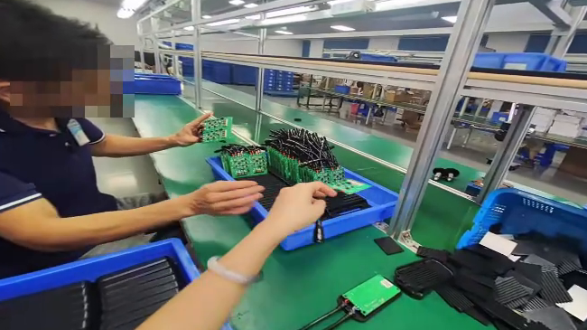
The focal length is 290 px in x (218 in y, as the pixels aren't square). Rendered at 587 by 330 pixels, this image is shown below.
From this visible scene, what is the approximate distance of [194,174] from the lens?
2826mm

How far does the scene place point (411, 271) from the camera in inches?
20.79

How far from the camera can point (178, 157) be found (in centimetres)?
284.0

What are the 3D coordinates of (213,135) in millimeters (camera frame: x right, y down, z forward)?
(-234, -120, 938)

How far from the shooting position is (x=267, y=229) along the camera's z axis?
14.56 inches

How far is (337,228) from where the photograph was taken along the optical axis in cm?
66.6

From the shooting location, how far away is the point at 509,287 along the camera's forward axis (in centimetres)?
47.7

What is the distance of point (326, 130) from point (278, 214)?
6.087m

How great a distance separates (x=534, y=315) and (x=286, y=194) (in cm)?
50.8

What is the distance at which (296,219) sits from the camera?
1.235 ft

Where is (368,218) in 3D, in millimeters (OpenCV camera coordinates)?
(188, 178, 703)

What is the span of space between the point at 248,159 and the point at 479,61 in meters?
0.744

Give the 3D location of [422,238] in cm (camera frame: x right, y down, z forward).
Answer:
(37.6, 28.6, 79.1)

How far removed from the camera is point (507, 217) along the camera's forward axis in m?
0.619

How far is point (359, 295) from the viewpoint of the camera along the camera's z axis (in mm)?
489
